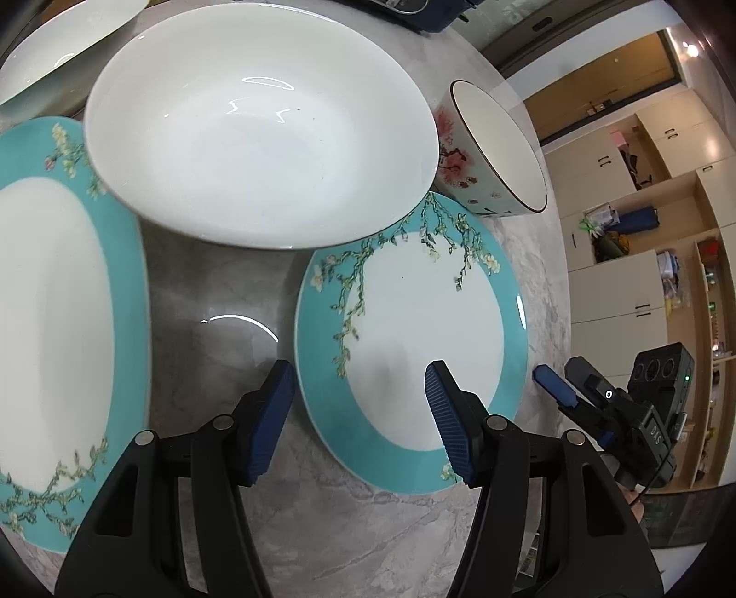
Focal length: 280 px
Give me the depth of the spot at (154, 316). Estimated at 10.4 cm.
how about the spot at (207, 296), is it farther than 6 cm from the camera yes
Which of the two, the spot at (227, 235) or the spot at (156, 354), is further from the camera? The spot at (156, 354) is the farther one.
